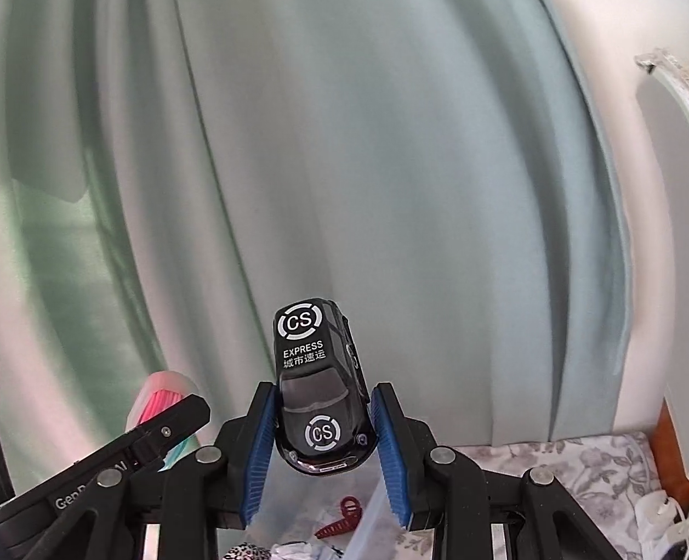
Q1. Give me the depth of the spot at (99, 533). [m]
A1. around 0.040 m

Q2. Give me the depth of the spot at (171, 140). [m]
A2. around 0.433 m

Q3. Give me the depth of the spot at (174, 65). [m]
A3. around 0.423 m

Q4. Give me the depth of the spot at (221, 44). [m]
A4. around 0.426 m

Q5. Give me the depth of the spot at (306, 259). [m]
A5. around 0.510 m

